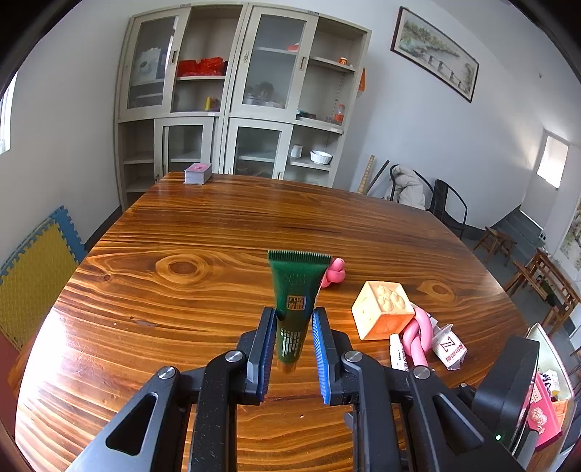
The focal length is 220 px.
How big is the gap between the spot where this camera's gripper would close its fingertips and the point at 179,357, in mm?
137

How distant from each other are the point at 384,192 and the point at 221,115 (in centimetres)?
153.3

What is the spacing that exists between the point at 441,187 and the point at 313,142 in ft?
4.845

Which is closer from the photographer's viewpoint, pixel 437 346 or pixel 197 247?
pixel 437 346

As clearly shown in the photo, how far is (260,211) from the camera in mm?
452

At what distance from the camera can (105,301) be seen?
0.198 m

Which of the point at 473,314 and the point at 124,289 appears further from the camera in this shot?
the point at 473,314

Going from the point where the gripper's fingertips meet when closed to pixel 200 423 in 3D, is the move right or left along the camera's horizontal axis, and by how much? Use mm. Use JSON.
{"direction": "left", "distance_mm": 26}

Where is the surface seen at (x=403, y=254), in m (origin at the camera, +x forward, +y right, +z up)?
(0.425, 0.228, -0.001)

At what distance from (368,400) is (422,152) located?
2350 mm

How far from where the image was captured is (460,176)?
6.455 feet

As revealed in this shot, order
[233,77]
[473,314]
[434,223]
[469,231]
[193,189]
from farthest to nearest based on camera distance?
[469,231], [233,77], [434,223], [193,189], [473,314]

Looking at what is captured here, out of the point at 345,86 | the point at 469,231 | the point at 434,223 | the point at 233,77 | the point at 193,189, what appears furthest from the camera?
the point at 469,231

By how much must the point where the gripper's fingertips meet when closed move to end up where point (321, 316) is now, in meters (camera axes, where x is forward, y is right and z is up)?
(-0.022, 0.014, 0.003)

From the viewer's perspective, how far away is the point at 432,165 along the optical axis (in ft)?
6.072

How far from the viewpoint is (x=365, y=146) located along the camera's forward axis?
167.5cm

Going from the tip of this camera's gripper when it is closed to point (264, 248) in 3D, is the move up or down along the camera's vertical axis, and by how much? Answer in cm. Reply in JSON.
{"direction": "up", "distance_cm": 4.4}

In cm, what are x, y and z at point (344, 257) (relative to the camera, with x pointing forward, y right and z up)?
(37.3, 8.6, -0.5)

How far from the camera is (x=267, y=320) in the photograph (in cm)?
10.4

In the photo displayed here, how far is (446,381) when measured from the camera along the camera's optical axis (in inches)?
7.77

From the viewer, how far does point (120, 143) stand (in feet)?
3.408

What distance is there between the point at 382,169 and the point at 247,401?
1963 millimetres

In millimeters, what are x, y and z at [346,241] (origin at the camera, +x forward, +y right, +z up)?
(416, 102, 23)

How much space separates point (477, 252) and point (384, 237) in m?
2.953

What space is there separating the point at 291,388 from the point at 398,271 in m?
0.287

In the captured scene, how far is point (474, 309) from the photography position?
32.1 centimetres

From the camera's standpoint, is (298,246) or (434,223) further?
(434,223)
